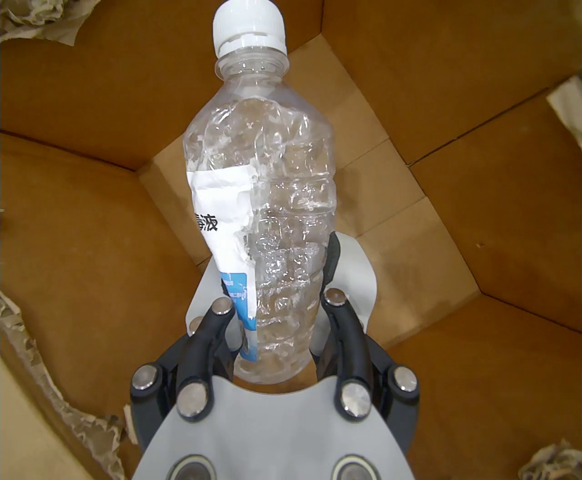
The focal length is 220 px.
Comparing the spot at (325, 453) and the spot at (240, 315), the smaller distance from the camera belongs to the spot at (325, 453).
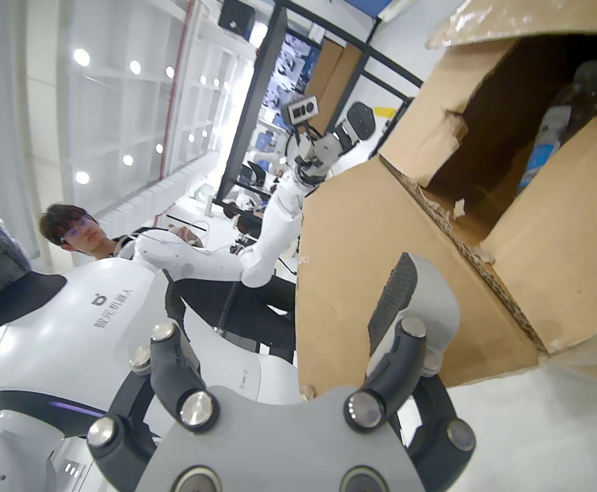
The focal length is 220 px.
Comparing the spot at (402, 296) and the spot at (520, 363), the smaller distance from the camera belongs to the spot at (402, 296).
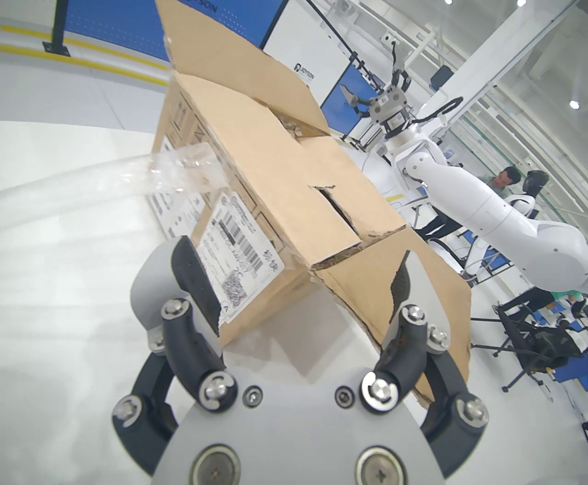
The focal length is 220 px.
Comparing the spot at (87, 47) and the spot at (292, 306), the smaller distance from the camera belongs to the spot at (292, 306).
